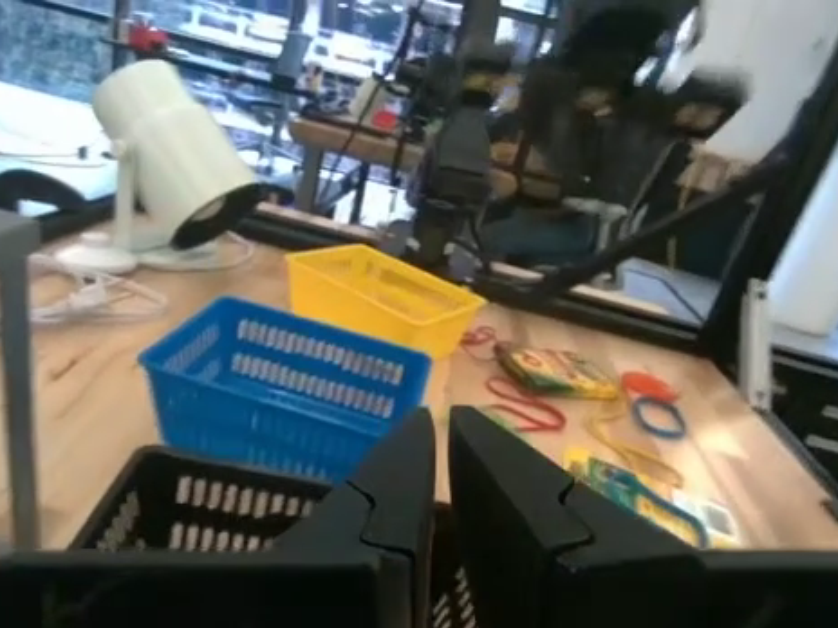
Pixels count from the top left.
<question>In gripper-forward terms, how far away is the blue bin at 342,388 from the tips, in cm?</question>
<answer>The forward offset of the blue bin at 342,388 from the gripper's fingertips along the tool axis is 27.3 cm.</answer>
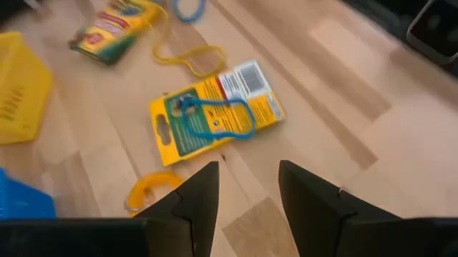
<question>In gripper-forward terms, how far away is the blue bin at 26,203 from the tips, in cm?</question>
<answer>The forward offset of the blue bin at 26,203 from the gripper's fingertips along the tool axis is 5.5 cm.</answer>
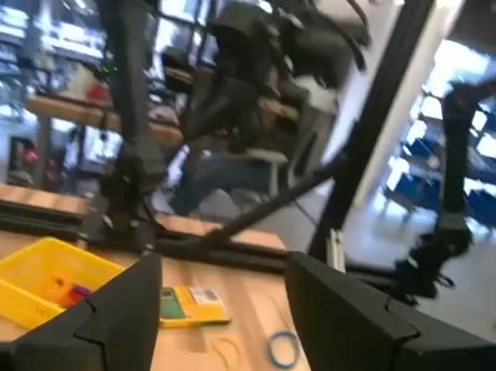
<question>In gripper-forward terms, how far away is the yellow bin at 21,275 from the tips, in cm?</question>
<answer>The forward offset of the yellow bin at 21,275 from the gripper's fingertips along the tool axis is 28.2 cm.</answer>
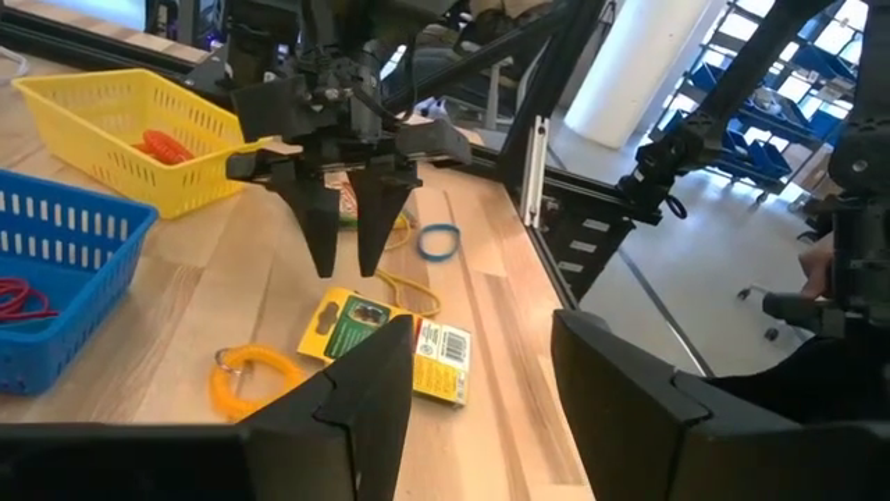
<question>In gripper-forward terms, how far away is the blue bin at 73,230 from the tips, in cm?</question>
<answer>The forward offset of the blue bin at 73,230 from the gripper's fingertips along the tool axis is 16.3 cm.</answer>
